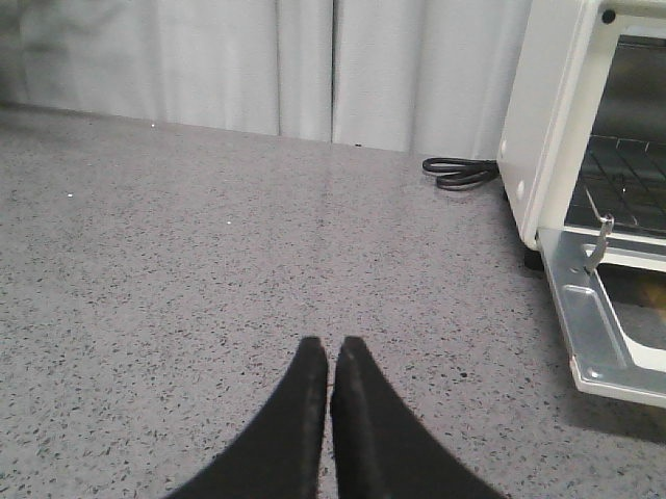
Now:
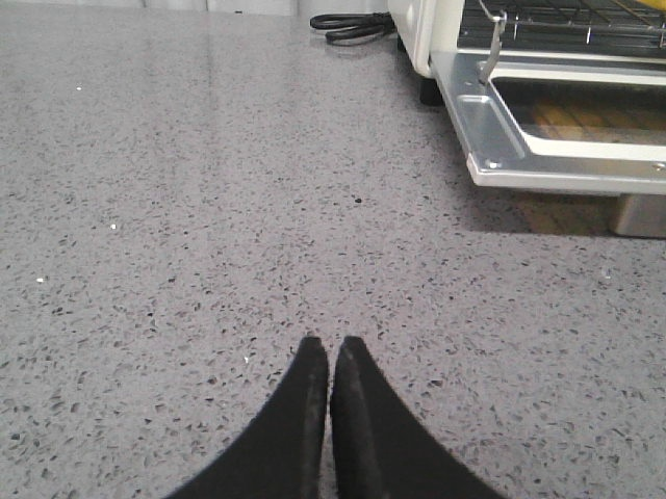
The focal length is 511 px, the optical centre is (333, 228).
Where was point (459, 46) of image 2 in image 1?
[566, 224]
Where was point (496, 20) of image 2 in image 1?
[604, 221]
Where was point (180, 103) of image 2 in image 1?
[308, 244]
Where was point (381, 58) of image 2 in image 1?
[487, 208]
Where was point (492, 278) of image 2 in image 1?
[588, 484]
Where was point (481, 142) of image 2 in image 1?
[583, 342]
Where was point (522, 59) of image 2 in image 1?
[628, 245]
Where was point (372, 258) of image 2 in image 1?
[474, 442]
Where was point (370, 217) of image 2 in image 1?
[474, 395]
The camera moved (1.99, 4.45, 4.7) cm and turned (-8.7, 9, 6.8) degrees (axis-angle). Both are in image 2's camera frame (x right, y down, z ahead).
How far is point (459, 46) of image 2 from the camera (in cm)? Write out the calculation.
Match in image 1: (566, 224)
Lens distortion: small
Corrected for the turn = (566, 224) rotated by (8.7, -9, -6.8) degrees = (471, 126)
Parallax in y = 126 - 46 = 80 px
Pixels from centre = 126 - 228 = -102 px
Depth = (focal length × move down - pixels from centre × move ahead) / parallax = (511 × 4.45 - (-102) × 4.7) / 80 = (2273.95 - (-479.4)) / 80 = 2753.35 / 80 = 34.4 cm
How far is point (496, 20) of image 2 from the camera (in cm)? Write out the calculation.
Match in image 1: (604, 221)
Lens distortion: small
Corrected for the turn = (604, 221) rotated by (8.7, -9, -6.8) degrees = (505, 120)
Parallax in y = 120 - 20 = 100 px
Pixels from centre = 120 - 228 = -108 px
Depth = (focal length × move down - pixels from centre × move ahead) / parallax = (511 × 4.45 - (-108) × 4.7) / 100 = (2273.95 - (-507.6)) / 100 = 2781.55 / 100 = 27.8 cm
